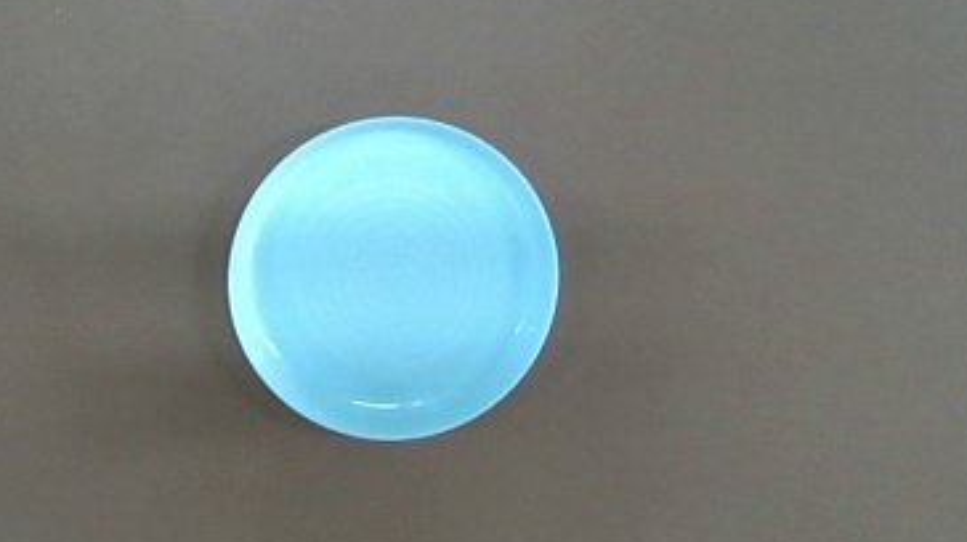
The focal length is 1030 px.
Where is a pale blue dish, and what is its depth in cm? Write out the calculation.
Location: (394, 245)
Opposite edges: (229, 278), (556, 278)
Span in pixels = 556 − 229 = 327 px
True span ≈ 18.3 cm
Distance = focal length × true span ÷ span in pixels = 1030 × 18.3 ÷ 327 = 57.6 cm
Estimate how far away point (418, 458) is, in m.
0.608
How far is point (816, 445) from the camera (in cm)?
61.6
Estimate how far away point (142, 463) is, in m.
0.602
